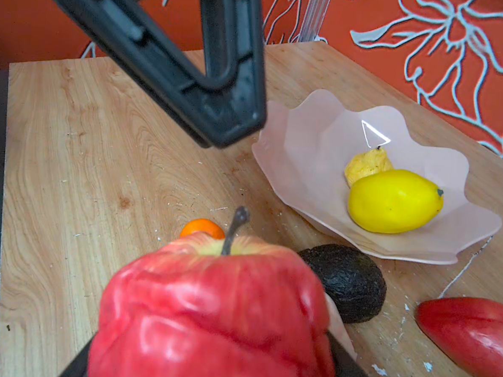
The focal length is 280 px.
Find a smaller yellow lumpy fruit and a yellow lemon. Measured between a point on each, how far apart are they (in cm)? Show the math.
Smaller yellow lumpy fruit: at (368, 165), depth ≈ 33.5 cm
Yellow lemon: at (395, 202), depth ≈ 28.2 cm
Offset in the image plane ≈ 3.6 cm
Depth offset = 33.5 − 28.2 = 5.3 cm
Total distance = √(offset in the image plane² + depth offset²) = √(3.6² + 5.3²) = 6.4 cm
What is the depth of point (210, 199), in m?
0.336
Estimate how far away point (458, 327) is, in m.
0.233
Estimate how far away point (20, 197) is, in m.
0.304
